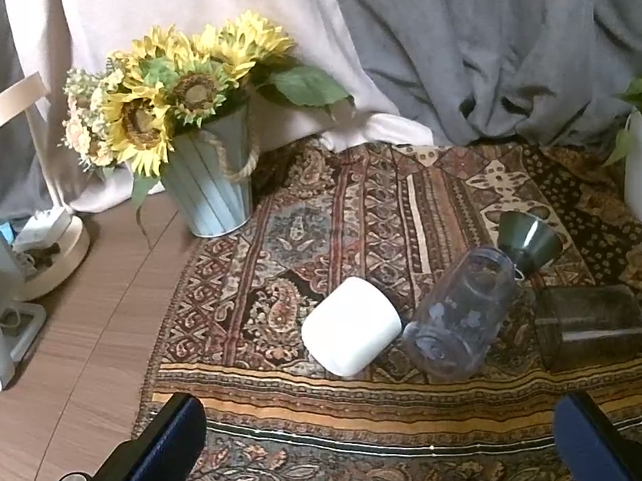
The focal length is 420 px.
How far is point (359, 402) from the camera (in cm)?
34.6
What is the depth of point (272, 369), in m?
0.376
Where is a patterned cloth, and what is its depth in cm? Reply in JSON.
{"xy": [385, 469], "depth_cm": 30.0}
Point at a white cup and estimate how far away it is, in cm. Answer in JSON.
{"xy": [350, 325], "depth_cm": 34.1}
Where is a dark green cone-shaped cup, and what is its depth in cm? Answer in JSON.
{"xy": [530, 235], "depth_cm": 41.3}
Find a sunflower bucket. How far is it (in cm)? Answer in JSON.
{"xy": [209, 180], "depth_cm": 46.8}
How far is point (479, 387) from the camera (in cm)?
34.6
